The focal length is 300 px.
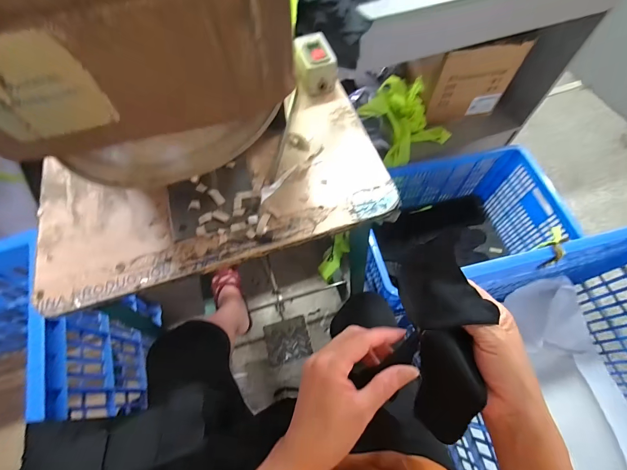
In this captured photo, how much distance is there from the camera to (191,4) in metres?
0.164

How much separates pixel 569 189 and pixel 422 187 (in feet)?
2.053

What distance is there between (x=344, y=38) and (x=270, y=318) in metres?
0.859

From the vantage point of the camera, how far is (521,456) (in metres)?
0.274

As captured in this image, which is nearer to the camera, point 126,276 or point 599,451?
point 126,276

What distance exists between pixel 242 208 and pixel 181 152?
7.29 inches

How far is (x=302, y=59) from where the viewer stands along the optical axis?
484mm

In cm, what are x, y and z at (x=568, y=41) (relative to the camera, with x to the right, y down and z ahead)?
(74.5, -56.5, 88.9)

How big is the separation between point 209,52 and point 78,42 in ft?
0.223

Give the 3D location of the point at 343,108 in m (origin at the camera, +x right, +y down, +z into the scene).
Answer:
(0.049, -0.205, 0.494)

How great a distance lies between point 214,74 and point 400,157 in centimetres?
99.1

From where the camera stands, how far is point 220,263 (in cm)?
38.8

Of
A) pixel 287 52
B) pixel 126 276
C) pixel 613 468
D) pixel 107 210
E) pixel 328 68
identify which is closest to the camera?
pixel 287 52

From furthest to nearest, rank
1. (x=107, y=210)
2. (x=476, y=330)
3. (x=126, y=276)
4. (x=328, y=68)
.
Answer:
1. (x=328, y=68)
2. (x=107, y=210)
3. (x=126, y=276)
4. (x=476, y=330)

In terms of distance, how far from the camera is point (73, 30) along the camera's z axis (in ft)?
0.525

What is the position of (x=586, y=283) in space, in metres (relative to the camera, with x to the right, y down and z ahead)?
(0.823, 0.146, 0.920)

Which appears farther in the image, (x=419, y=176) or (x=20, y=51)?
(x=419, y=176)

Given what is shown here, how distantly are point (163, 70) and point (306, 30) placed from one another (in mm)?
470

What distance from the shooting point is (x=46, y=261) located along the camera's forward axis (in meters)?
0.389

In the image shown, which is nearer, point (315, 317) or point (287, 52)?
point (287, 52)

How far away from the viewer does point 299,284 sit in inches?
44.50

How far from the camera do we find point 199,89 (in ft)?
0.670

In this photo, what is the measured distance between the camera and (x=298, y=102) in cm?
51.2
